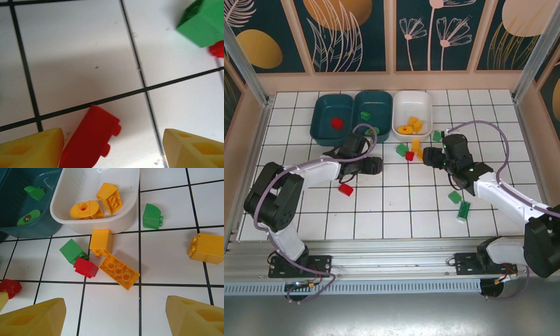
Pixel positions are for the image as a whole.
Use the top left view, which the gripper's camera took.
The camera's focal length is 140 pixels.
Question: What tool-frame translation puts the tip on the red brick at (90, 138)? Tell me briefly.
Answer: Looks like 1.6cm to the left, 0.6cm down and 0.3cm forward.

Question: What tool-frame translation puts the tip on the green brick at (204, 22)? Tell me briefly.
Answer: Looks like 8.5cm to the right, 6.7cm up and 7.2cm forward.

